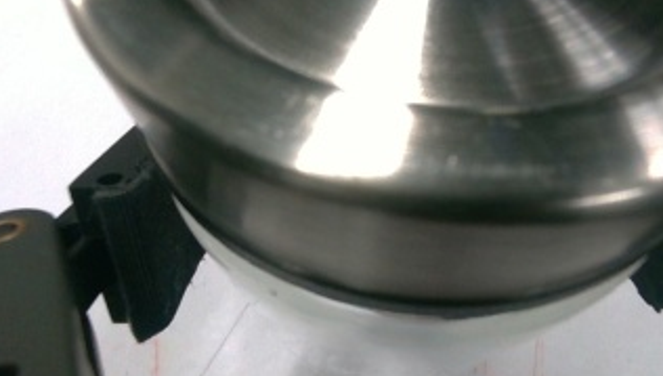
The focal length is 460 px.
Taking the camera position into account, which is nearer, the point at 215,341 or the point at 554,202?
the point at 554,202

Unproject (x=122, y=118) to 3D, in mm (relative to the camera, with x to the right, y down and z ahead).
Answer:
(-109, -37, 247)

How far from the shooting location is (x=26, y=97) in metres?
0.258

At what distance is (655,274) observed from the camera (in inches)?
3.16

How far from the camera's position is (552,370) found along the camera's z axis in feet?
0.576

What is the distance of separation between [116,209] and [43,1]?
0.294 metres

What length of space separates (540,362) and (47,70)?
0.292 meters

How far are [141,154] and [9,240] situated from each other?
0.023 meters

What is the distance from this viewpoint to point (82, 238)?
0.077 meters

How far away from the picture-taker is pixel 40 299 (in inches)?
2.38

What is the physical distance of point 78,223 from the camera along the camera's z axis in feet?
0.253

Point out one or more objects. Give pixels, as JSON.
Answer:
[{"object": "shiny lid", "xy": [450, 9]}]

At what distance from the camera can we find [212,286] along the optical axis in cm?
20.0

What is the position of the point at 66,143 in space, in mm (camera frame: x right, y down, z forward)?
(-134, -23, 241)

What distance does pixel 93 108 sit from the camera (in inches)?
9.91

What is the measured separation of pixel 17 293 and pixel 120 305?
0.024 m
